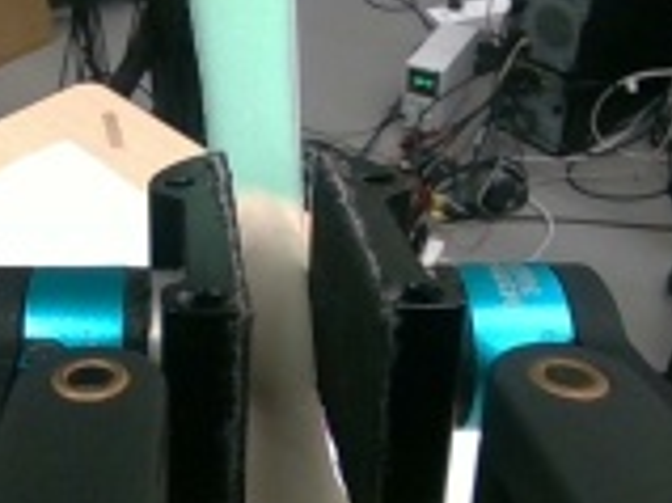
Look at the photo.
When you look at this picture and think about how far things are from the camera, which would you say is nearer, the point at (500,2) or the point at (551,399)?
the point at (551,399)
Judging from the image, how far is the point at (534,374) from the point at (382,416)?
0.015 meters
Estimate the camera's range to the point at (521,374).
0.072 meters
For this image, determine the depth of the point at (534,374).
0.072 meters
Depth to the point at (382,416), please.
0.082 meters
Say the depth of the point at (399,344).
0.080 meters
